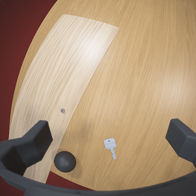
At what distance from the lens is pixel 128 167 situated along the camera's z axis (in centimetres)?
23.7

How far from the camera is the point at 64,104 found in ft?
0.889

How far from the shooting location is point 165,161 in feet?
0.721

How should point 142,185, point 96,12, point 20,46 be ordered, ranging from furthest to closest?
point 20,46 → point 96,12 → point 142,185

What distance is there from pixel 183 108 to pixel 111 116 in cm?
18.8

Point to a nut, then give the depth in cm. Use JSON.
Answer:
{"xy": [61, 110], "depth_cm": 26.9}

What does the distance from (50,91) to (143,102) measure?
0.238m

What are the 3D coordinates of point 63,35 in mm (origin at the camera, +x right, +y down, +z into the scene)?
(-105, -183, 282)

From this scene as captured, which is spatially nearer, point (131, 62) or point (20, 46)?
point (131, 62)

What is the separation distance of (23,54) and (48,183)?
154.1 cm

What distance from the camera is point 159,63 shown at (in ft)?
0.766

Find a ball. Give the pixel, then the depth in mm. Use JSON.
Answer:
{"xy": [65, 162], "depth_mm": 215}

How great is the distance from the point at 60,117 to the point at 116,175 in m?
0.211

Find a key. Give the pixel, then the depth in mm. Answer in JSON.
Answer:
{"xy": [110, 146], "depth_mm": 245}

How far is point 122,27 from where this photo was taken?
0.254m

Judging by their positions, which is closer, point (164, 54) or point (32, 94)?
point (164, 54)

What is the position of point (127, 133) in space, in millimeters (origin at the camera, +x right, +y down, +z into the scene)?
(67, 83, 242)

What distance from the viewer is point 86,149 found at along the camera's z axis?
258 mm

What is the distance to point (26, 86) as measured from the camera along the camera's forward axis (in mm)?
298

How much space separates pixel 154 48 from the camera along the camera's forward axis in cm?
23.7
